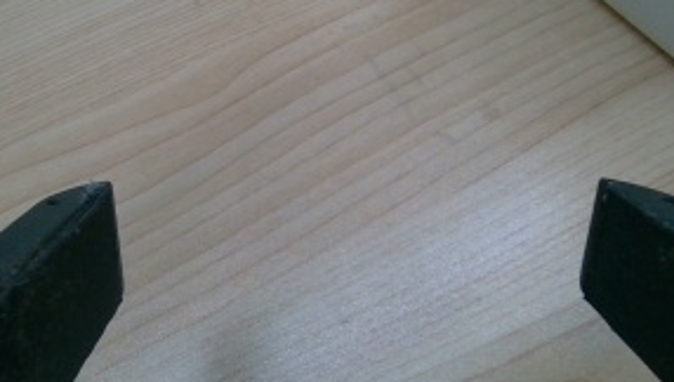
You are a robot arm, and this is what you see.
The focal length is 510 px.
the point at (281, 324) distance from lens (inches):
5.5
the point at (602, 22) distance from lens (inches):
7.0
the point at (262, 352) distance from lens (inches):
5.4
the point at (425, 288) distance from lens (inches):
5.6
